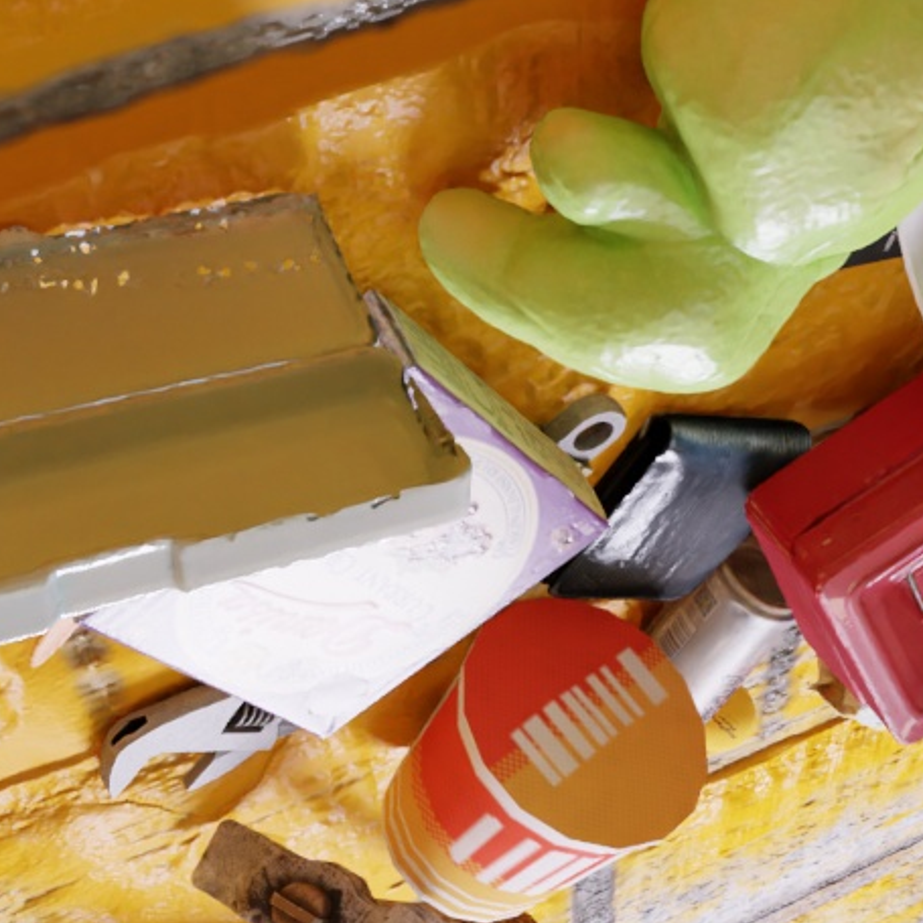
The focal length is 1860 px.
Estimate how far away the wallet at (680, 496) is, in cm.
81.7
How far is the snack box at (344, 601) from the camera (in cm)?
66.7
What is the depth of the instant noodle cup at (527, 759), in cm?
86.8
